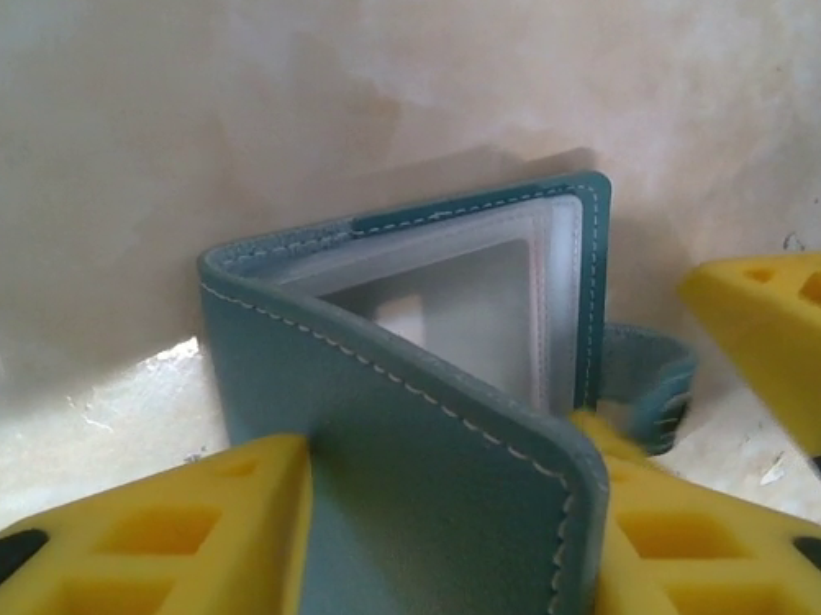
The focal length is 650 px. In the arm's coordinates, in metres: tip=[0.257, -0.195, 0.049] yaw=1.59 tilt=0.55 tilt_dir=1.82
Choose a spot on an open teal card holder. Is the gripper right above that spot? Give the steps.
Open teal card holder: at (394, 374)
Going straight down, the gripper lands at: (318, 355)
Error right in the image ≈ -0.011 m (as if seen from straight overhead; perspective puts the point's pixel right of the landing spot)
Error up in the image ≈ 0.025 m (as if seen from straight overhead; perspective puts the point's pixel below the landing spot)
Image right, in the arm's axes = (cos(yaw), sin(yaw)) = (cos(1.59), sin(1.59)) = (-0.019, 1.000)
Image up, in the arm's axes = (-sin(yaw), cos(yaw)) = (-1.000, -0.019)
Move = error right · image right + error up · image up = -0.011 · (-0.019, 1.000) + 0.025 · (-1.000, -0.019) = (-0.025, -0.011) m
Target = tip + move = (0.257, -0.195) + (-0.025, -0.011) = (0.232, -0.206) m
Distance to move = √((-0.025)² + (-0.011)²) = 0.027 m
Lined up (within 0.02 m)? 0.027 ≥ 0.02, so no
